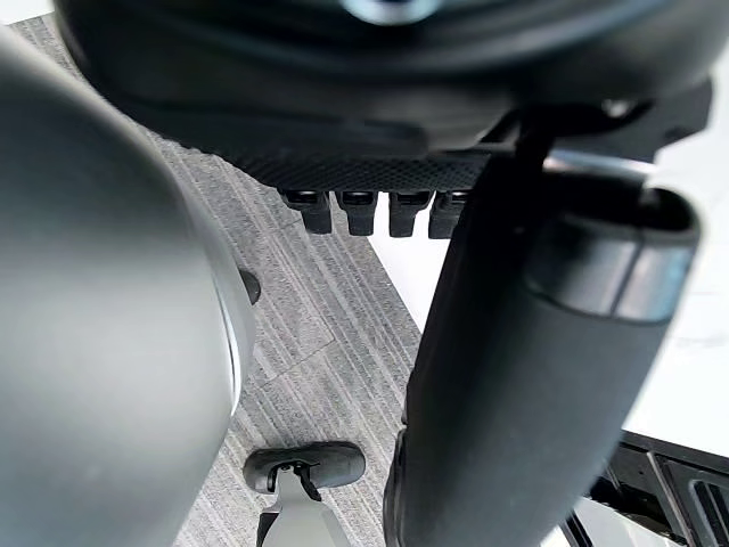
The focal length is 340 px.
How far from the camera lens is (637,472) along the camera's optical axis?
1.177 feet

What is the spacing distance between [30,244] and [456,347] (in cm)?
9.5

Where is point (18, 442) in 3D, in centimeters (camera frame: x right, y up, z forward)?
(-7.8, -3.3, 7.0)

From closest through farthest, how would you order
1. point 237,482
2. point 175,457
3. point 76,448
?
point 76,448, point 175,457, point 237,482

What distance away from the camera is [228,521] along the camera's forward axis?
52.1 cm

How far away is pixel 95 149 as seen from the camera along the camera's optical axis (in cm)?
7.9

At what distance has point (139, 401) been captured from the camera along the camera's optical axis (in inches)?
3.64

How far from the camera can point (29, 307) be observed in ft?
0.238

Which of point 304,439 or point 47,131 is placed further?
point 304,439

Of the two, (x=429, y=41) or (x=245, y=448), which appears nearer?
(x=429, y=41)

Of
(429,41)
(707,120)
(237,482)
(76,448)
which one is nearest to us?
(429,41)

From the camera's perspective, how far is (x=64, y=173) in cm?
8.2

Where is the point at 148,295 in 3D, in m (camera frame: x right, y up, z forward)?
(-0.062, -0.002, 0.091)

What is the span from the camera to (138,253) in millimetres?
77

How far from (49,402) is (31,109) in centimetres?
7.1

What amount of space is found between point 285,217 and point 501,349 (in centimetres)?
58.2

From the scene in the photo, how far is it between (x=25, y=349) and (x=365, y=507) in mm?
628

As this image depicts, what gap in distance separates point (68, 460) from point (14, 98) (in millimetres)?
89

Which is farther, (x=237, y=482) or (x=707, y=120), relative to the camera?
(x=237, y=482)

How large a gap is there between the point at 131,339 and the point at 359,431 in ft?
1.805

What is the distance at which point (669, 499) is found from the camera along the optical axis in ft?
1.117

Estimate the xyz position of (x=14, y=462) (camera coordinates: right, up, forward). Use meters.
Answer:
(-0.079, -0.037, 0.070)

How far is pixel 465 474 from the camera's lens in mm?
47
